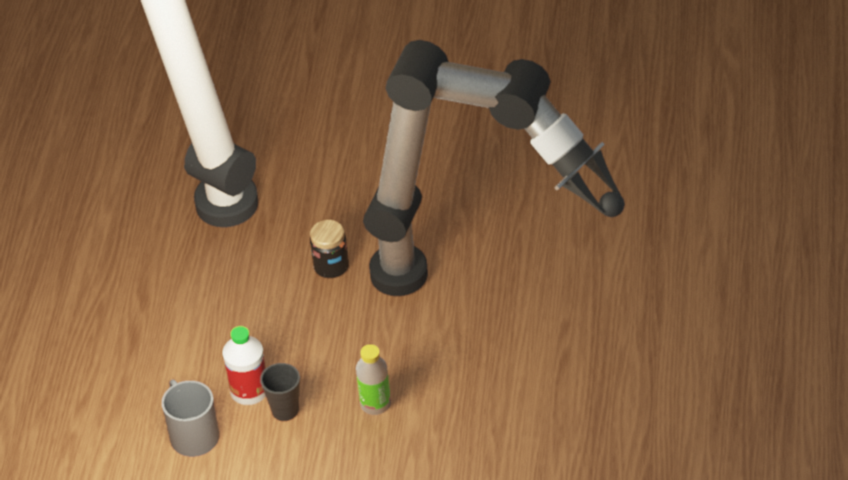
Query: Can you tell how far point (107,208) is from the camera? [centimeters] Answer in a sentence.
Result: The estimated depth of point (107,208) from the camera is 438 centimetres.
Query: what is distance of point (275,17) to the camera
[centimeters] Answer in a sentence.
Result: The distance from the camera to point (275,17) is 472 centimetres.
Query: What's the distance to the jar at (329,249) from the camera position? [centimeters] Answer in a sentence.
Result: The depth at the jar at (329,249) is 418 centimetres.
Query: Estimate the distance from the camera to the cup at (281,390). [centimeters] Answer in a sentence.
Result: The distance from the camera to the cup at (281,390) is 403 centimetres.
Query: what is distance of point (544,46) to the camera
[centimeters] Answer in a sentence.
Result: From the viewpoint of this photo, point (544,46) is 462 centimetres away.
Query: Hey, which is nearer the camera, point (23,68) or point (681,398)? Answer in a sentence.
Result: In this photo, of point (23,68) and point (681,398), the one closer to the camera is point (681,398).
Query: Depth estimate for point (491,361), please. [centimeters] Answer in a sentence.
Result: The distance from the camera to point (491,361) is 409 centimetres.
